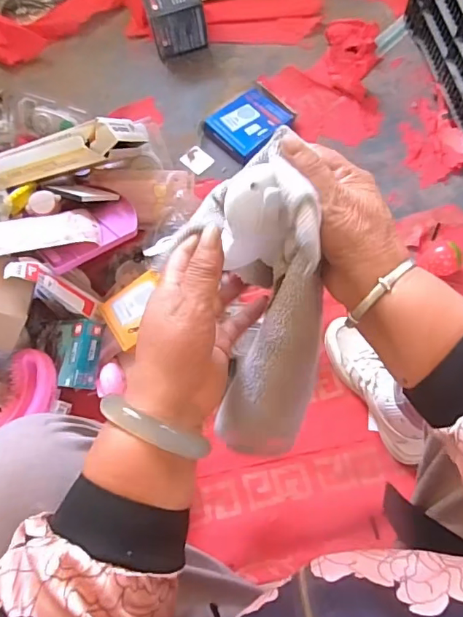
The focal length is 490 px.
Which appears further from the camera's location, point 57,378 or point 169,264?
point 57,378

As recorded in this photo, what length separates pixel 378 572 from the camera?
286 mm

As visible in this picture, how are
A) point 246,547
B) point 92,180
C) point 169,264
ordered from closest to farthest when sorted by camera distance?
point 169,264 < point 246,547 < point 92,180

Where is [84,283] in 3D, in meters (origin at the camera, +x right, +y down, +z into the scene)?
(-0.235, -0.042, 0.798)

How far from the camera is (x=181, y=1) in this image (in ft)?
3.106

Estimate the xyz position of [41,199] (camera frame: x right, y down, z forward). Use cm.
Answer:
(-29.8, -17.2, 77.8)

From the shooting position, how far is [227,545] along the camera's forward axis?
74.6 cm

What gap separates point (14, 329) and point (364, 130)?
29.13 inches

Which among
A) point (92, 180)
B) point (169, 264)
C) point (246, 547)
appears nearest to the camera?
point (169, 264)

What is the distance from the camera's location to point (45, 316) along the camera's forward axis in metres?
0.887

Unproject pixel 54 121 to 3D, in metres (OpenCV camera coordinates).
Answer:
(-0.341, -0.361, 0.942)

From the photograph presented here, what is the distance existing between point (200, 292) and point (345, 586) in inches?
7.15

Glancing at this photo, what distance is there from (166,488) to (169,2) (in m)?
0.966

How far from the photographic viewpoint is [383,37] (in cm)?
104.1

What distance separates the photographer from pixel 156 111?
39.31 inches

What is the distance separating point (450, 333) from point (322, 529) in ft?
1.735

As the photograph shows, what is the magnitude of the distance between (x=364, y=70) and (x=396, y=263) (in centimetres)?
82.5

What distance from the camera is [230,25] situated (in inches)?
42.03

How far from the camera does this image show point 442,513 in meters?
0.399

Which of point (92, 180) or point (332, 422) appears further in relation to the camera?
point (92, 180)

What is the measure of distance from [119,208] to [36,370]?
0.290m

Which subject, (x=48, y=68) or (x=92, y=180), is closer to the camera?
(x=92, y=180)

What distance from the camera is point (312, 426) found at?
79.9cm
